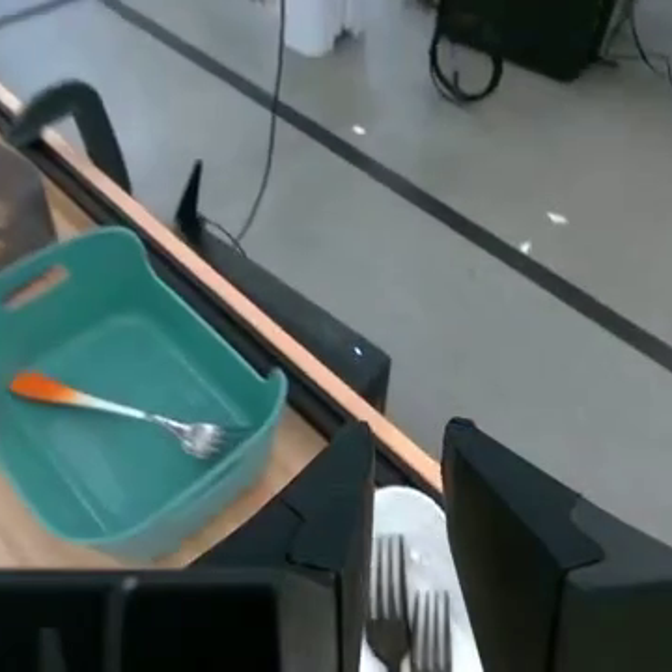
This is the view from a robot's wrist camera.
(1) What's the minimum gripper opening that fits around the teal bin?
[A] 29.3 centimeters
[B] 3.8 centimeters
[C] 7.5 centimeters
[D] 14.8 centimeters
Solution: D
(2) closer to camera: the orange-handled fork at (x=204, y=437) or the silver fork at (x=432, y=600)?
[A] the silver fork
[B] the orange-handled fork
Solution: A
